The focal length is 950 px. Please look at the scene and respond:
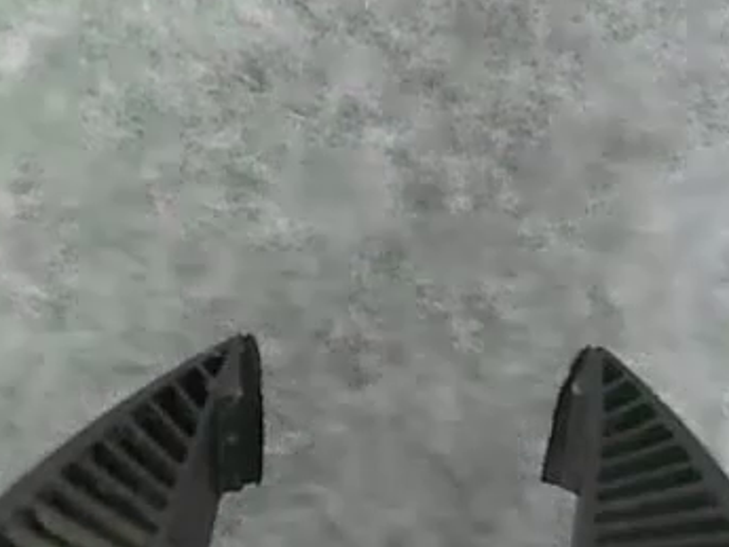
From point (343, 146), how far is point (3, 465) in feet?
0.228

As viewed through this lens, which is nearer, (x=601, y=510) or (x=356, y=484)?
(x=601, y=510)

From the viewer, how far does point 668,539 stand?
96 millimetres

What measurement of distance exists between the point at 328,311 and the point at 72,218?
4.1 centimetres

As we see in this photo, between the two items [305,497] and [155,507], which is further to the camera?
[305,497]

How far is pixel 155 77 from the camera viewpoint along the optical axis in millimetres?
148

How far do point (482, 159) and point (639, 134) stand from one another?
0.091 feet

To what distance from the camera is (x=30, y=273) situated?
0.141 metres

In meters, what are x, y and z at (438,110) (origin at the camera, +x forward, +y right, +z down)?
(0.155, 0.012, -0.027)

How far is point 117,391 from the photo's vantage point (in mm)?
141

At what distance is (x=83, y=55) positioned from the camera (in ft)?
0.481

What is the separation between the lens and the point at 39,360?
14.0 centimetres

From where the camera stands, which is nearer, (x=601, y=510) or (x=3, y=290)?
(x=601, y=510)

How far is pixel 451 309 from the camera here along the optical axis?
0.151 m

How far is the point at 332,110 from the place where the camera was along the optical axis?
0.152m

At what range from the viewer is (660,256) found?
158mm

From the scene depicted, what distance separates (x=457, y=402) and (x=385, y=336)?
0.049 feet

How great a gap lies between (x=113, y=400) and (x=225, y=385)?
30 millimetres

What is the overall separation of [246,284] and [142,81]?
0.036 m

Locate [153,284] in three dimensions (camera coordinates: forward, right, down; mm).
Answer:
(144, -32, 2)

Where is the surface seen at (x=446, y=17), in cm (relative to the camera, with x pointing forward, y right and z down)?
(15.7, 1.4, -4.3)
